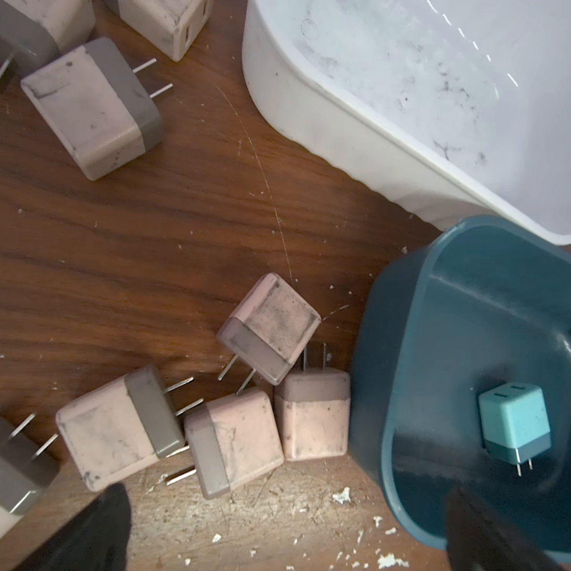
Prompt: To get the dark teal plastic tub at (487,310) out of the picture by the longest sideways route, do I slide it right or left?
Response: Left.

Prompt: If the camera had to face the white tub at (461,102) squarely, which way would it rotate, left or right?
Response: Right.

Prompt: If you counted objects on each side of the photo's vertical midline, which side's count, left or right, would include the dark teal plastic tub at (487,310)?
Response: Right.

